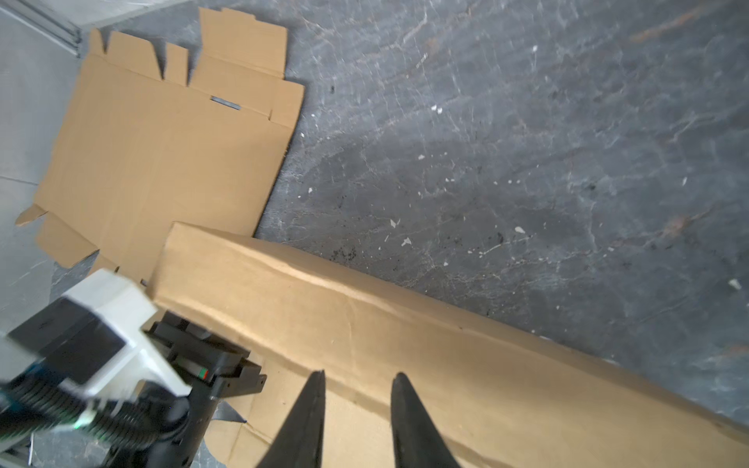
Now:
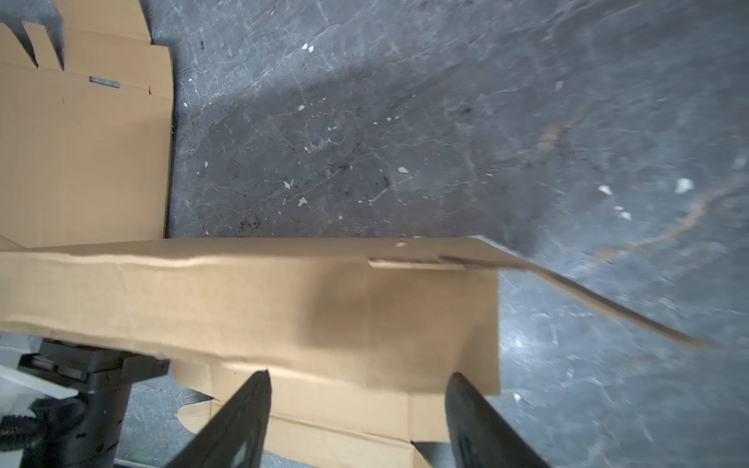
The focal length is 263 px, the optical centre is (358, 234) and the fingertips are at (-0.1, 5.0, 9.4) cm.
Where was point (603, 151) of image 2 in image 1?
[731, 247]
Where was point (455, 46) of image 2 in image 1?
[583, 132]
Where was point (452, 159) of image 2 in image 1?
[573, 228]
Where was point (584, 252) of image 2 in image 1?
[715, 343]
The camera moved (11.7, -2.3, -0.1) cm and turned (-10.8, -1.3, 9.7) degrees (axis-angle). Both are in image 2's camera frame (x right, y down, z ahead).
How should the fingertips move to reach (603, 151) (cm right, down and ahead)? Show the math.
In image 1: (731, 247)
Lens distortion: small
Without the rotation = (731, 247) rotated by (10.8, 1.3, -9.7) degrees = (755, 129)
Parallax in x = 755 − 603 = 152 px
Pixels from centre = 755 − 358 = 397 px
Depth = (focal length × move right − pixels from centre × move ahead) ÷ parallax = (263 × 11.7 − 397 × (-0.1)) ÷ 152 = (3077.1 − (-39.7)) ÷ 152 = 3116.8 ÷ 152 = 20.5 cm
Right of the camera ≈ 19.3 cm
Down from the camera ≈ -6.1 cm
From the fingertips = (right, down, depth) − fingertips = (19.3, -6.1, 20.5) − (-0.1, 5.0, 9.4) = (19.4, -11.1, 11.1) cm
Between the fingers? no
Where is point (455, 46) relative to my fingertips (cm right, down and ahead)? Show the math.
In image 1: (583, 132)
Lens distortion: small
Without the rotation = (583, 132) rotated by (10.8, 1.3, -9.7) degrees = (593, 23)
Parallax in x = 593 − 455 = 138 px
Pixels from centre = 593 − 358 = 235 px
Depth = (focal length × move right − pixels from centre × move ahead) ÷ parallax = (263 × 11.7 − 235 × (-0.1)) ÷ 138 = (3077.1 − (-23.5)) ÷ 138 = 3100.6 ÷ 138 = 22.5 cm
Right of the camera ≈ 8.4 cm
Down from the camera ≈ -15.2 cm
From the fingertips = (right, down, depth) − fingertips = (8.4, -15.2, 22.5) − (-0.1, 5.0, 9.4) = (8.5, -20.2, 13.1) cm
Between the fingers? no
